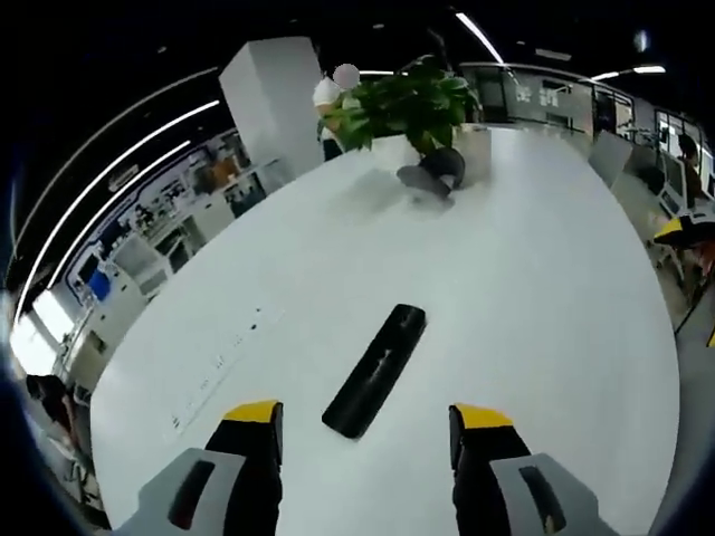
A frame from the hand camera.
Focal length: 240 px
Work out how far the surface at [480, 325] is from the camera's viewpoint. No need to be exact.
23 centimetres.

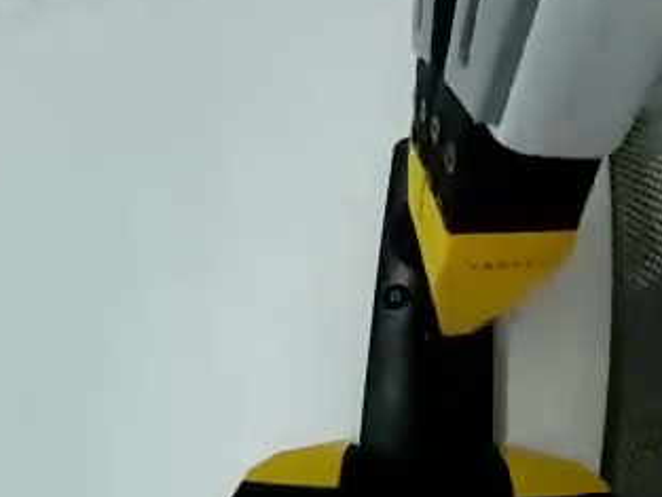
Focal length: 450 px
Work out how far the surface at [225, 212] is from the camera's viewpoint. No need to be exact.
18 centimetres.

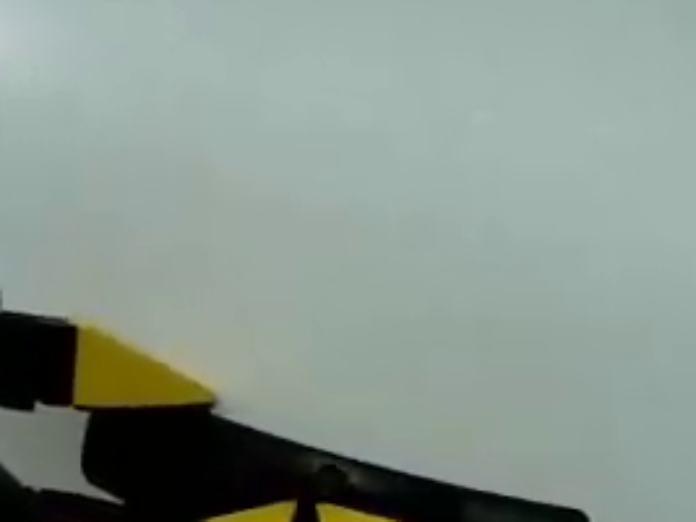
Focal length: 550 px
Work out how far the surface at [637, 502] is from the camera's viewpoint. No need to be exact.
11 centimetres.

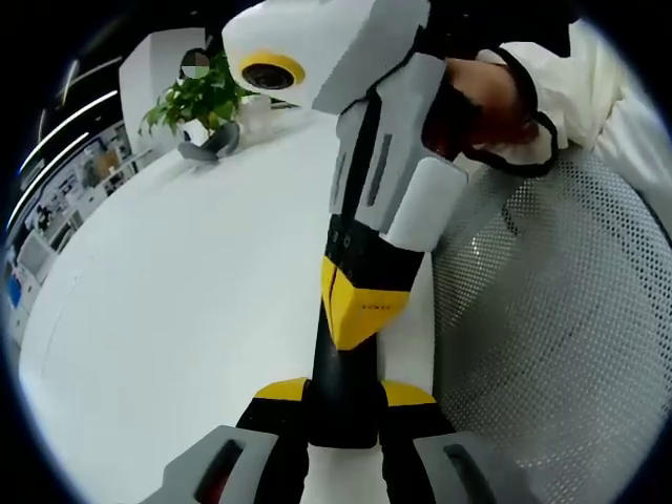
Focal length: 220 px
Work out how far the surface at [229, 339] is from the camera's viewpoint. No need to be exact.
14 centimetres.

